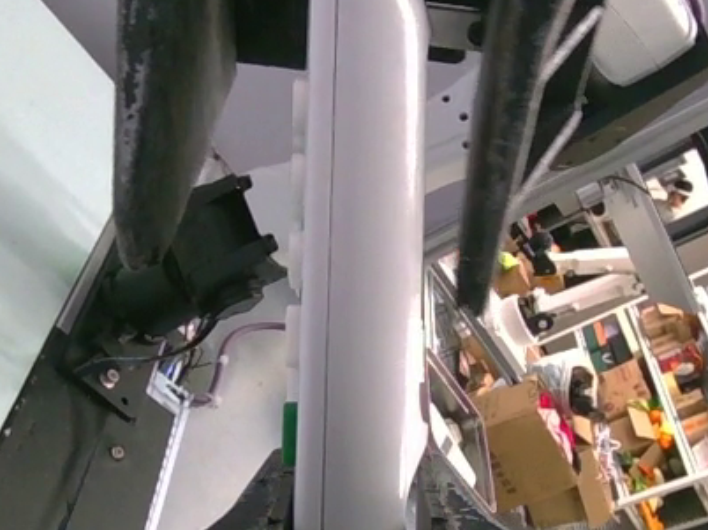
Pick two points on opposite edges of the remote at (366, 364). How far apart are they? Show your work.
Actual span ≈ 1.7 cm
Opposite edges: (297, 363), (420, 366)
Apparent span = √((420 − 297)² + (366 − 363)²) = 123 px
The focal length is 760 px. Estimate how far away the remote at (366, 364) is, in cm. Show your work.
Depth = focal length × actual span / apparent span = 760 × 1.7 / 123 = 10.5 cm
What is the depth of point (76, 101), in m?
0.668
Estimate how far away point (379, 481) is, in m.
0.103
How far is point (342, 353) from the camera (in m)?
0.103
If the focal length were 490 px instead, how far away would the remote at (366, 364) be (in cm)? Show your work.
Depth = focal length × actual span / apparent span = 490 × 1.7 / 123 = 6.8 cm
